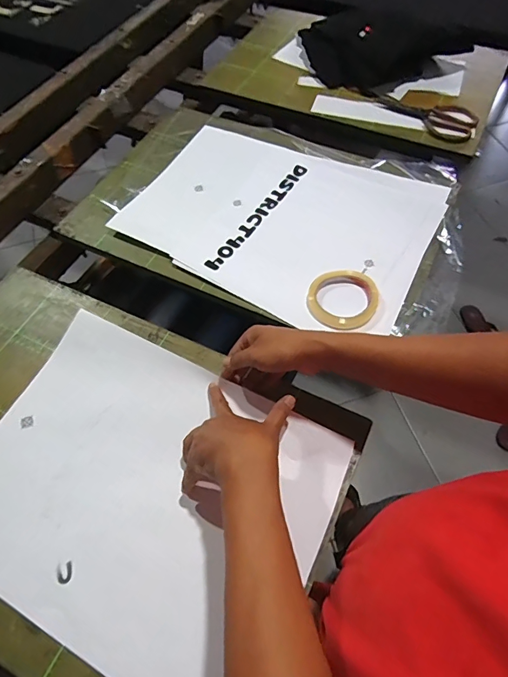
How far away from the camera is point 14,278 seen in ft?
2.165

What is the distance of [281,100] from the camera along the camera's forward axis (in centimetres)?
89.5

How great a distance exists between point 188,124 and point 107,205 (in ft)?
0.867

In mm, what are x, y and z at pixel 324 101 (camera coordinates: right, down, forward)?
(146, -490, 871)

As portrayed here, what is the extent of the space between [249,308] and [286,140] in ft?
1.263

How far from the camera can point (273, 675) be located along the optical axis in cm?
26.8

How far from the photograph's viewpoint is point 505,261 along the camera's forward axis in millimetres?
1767

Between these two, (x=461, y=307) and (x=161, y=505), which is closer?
(x=161, y=505)

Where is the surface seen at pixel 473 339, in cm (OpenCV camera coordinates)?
(20.4, 0.1, 39.2)

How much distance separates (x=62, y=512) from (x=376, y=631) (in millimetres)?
363

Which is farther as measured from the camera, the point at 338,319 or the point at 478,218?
the point at 478,218

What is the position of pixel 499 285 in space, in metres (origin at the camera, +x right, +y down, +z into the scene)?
(0.989, -0.213, 1.700)

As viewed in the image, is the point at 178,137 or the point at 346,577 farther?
the point at 178,137

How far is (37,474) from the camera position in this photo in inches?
20.01

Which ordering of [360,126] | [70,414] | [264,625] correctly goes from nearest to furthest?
[264,625]
[70,414]
[360,126]

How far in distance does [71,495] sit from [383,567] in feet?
1.178

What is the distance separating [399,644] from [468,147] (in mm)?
820

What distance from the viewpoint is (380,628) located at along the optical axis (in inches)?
11.56

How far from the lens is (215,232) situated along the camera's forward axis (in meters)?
0.693

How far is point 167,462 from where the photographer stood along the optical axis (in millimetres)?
510

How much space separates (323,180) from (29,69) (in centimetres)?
83.6

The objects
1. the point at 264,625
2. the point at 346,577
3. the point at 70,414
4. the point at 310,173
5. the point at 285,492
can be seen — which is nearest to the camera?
the point at 264,625

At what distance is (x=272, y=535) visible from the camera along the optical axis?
0.337 meters
